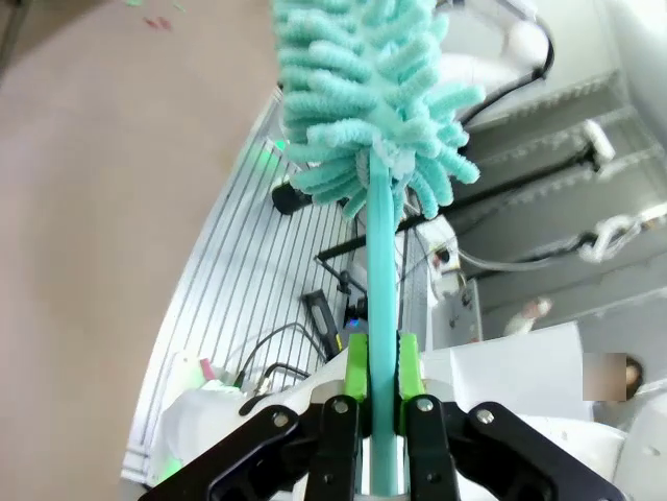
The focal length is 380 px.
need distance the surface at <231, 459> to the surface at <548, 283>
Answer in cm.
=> Approximately 289.7 cm.
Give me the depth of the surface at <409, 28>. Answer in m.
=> Approximately 0.137 m.
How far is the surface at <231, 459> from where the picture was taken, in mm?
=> Approximately 83 mm.
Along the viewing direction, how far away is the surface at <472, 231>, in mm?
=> Approximately 3232 mm.
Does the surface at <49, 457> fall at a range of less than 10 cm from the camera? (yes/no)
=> No.
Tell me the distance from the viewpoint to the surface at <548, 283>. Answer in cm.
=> Approximately 248.8 cm.
